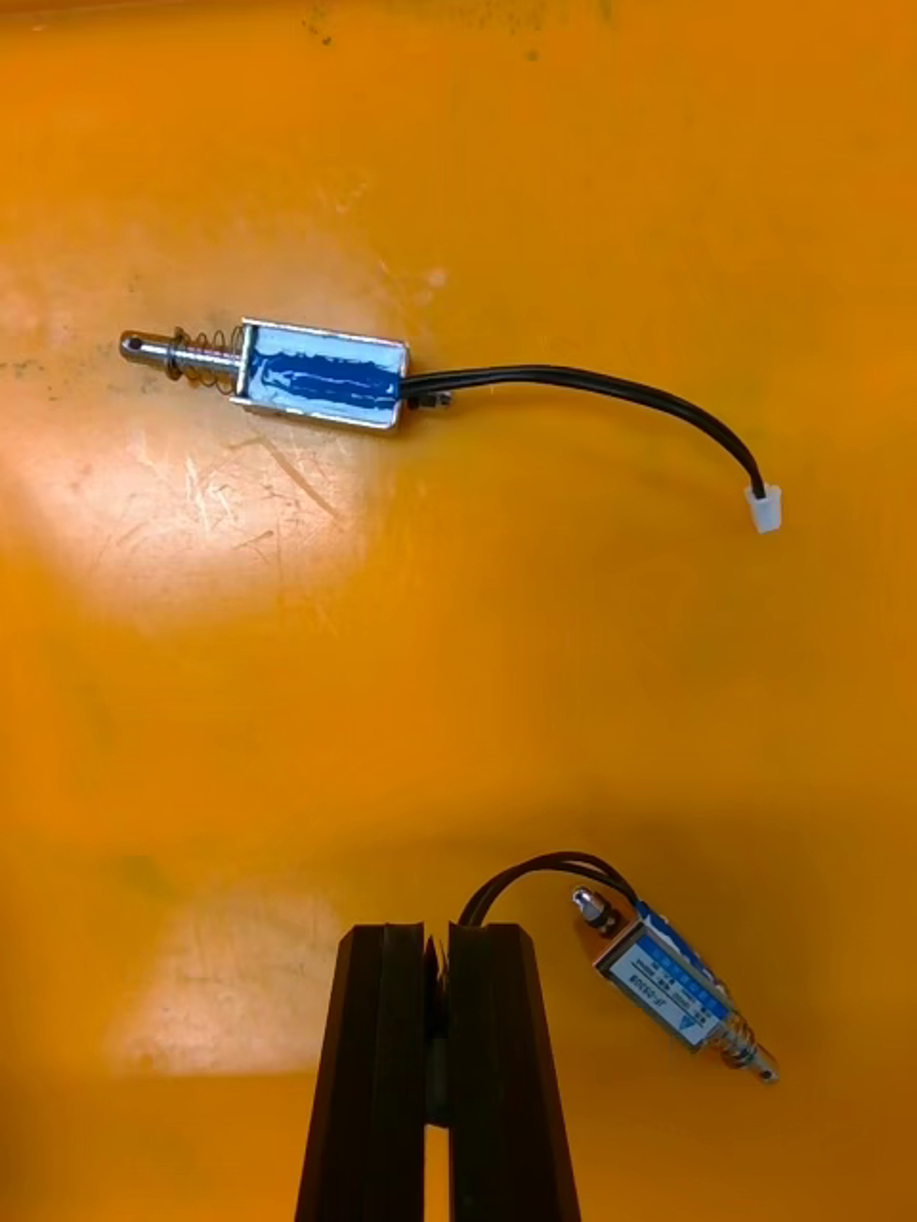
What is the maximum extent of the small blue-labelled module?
2.9 cm
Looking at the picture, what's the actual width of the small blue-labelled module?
1.5 cm
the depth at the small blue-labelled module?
13.3 cm
